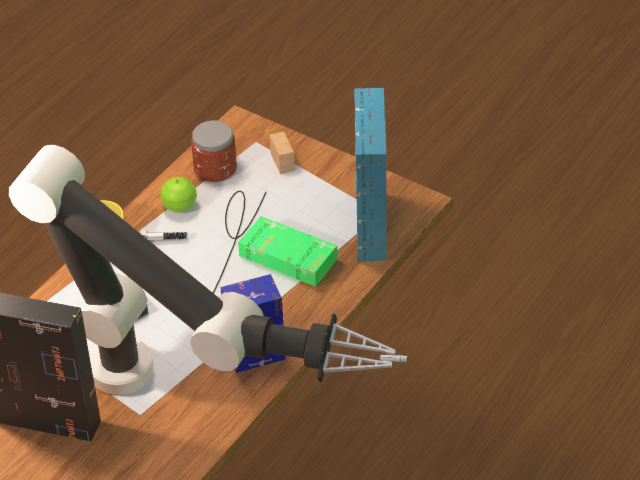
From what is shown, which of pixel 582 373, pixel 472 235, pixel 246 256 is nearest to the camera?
pixel 246 256

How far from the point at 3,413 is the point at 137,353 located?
0.866ft

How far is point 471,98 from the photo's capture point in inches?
201.97

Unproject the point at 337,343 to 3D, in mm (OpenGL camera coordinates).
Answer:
(29, -172, -2976)

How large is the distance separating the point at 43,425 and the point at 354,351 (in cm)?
138.0

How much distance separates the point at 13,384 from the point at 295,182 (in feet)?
2.654

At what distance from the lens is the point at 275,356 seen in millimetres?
3308

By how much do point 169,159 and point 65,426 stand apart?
1877 mm

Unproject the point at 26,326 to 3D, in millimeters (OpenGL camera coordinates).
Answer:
(-494, -146, -3015)

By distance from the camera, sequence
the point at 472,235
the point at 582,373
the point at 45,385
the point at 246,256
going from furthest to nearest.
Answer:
1. the point at 472,235
2. the point at 582,373
3. the point at 246,256
4. the point at 45,385

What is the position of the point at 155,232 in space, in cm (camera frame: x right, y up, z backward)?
(-32.8, 1.5, -357.3)

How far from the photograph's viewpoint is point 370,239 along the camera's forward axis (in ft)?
11.350

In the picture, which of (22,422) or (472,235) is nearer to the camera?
(22,422)

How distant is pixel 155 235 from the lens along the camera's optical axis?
354.0 cm

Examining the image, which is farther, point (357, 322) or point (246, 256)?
point (357, 322)

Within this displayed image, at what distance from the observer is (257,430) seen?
4280 mm

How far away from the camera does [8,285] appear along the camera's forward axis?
4.646m

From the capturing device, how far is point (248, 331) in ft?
9.752

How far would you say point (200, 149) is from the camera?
3620mm

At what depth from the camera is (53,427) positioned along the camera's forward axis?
319.7cm

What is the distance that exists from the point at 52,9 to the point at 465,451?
2097 millimetres

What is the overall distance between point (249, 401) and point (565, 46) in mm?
2368
